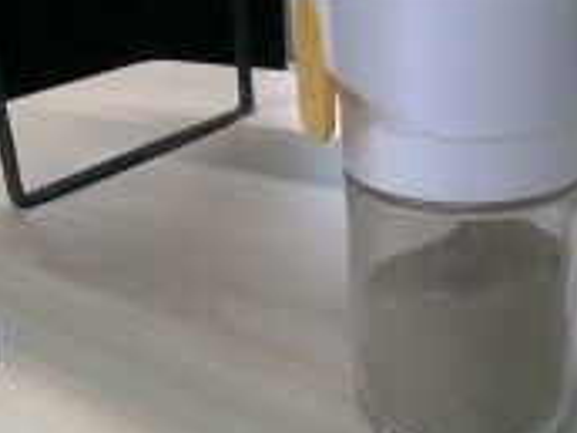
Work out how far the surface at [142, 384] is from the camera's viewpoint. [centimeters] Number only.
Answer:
26.7
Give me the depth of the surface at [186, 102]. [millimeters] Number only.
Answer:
616
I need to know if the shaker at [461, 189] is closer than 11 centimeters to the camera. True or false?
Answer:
False
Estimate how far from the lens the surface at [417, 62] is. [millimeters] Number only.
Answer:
161
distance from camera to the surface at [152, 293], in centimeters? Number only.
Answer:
32.8
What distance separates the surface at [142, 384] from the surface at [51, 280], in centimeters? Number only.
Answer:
10.2
